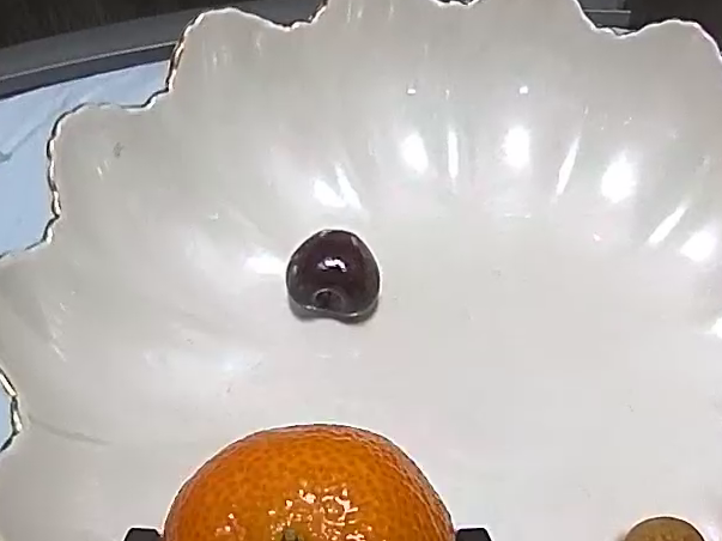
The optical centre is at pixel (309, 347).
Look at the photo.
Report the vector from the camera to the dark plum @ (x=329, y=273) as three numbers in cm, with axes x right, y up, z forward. [0.8, 2.7, 22.9]
